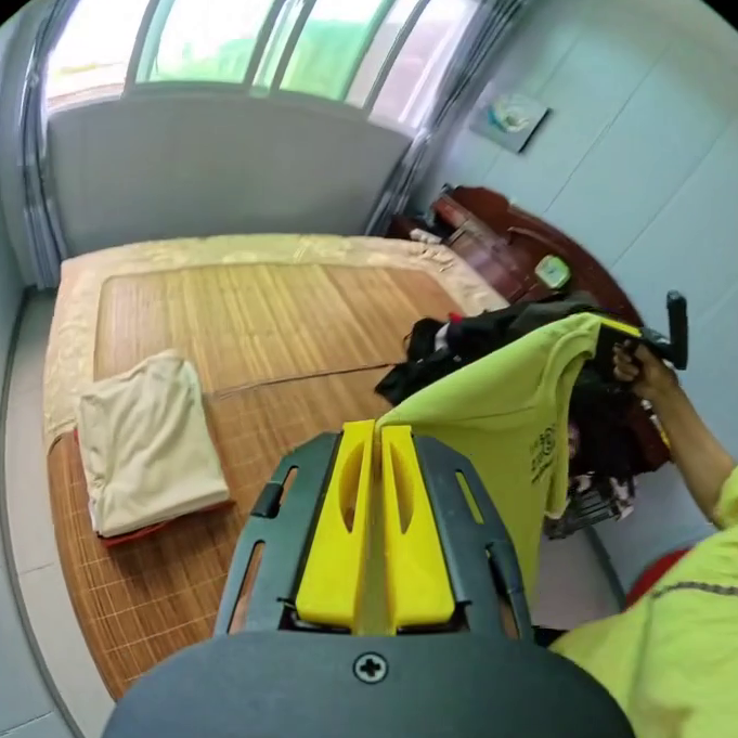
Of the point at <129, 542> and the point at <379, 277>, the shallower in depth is the point at <129, 542>.
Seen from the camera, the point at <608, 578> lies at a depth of 1.47 metres.
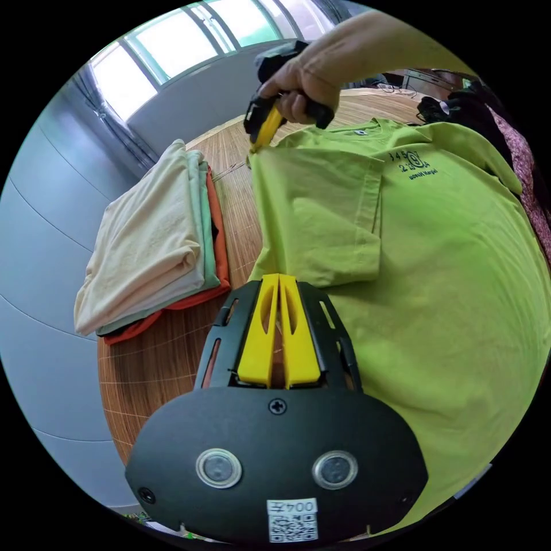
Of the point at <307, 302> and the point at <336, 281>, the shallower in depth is the point at <307, 302>.
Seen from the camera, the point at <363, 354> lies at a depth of 0.12 metres.
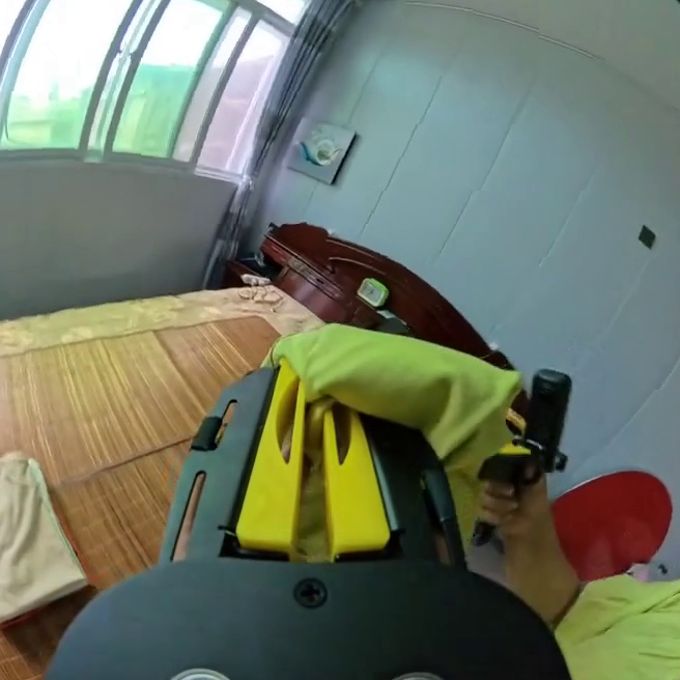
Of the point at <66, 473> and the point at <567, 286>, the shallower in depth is the point at <66, 473>.
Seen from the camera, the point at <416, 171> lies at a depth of 1.75 metres.
